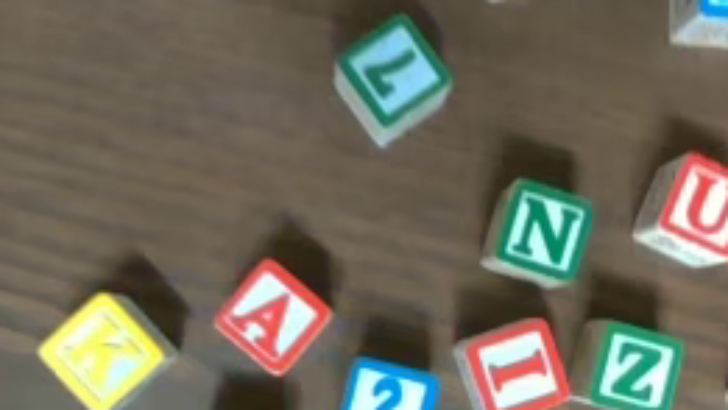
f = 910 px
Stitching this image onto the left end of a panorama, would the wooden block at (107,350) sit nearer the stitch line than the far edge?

No.

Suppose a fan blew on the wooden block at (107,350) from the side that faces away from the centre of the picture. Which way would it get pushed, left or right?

Right.

